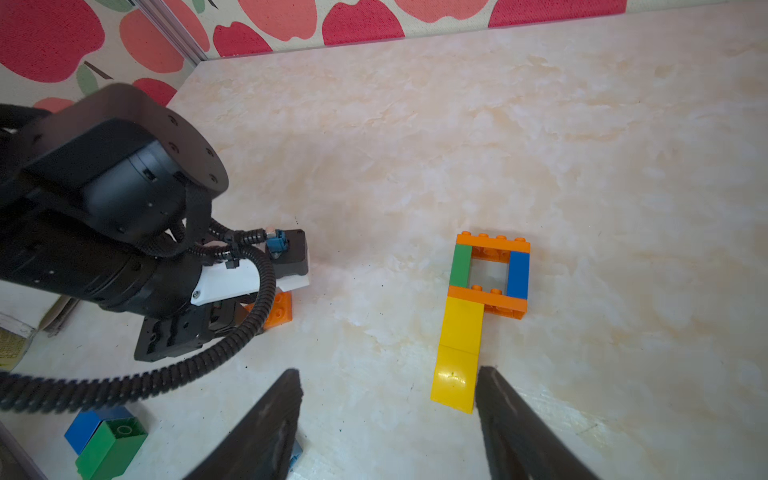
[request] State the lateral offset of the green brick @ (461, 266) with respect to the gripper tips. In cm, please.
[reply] right: 6.9 cm
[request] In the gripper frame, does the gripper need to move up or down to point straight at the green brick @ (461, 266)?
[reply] down
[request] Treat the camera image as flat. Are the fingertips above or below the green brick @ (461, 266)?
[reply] below
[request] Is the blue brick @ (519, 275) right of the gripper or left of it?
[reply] right
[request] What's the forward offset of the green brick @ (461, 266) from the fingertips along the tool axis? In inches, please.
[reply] 5.8 in
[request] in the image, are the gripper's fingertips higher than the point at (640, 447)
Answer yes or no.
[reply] yes
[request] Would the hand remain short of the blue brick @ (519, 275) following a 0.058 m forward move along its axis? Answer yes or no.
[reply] yes
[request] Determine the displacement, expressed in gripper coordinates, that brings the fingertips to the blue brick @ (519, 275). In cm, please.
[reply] right: 11.4 cm, down: 4.7 cm, forward: 13.0 cm
